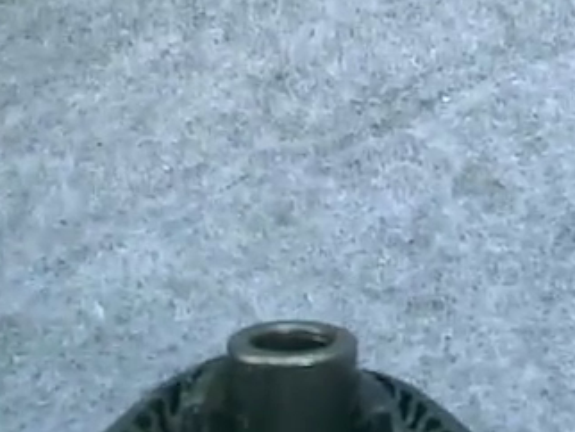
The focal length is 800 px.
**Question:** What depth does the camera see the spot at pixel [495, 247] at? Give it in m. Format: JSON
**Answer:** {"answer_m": 0.165}

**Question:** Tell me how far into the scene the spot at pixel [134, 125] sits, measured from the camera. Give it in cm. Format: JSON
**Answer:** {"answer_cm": 20.3}

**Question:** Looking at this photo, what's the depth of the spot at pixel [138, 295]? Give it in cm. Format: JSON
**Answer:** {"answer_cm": 18.7}

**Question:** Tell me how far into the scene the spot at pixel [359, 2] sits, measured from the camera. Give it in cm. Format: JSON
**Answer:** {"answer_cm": 19.7}

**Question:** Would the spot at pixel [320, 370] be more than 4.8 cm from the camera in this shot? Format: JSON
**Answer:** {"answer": true}

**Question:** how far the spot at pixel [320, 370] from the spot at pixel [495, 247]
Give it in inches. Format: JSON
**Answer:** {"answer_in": 2.6}

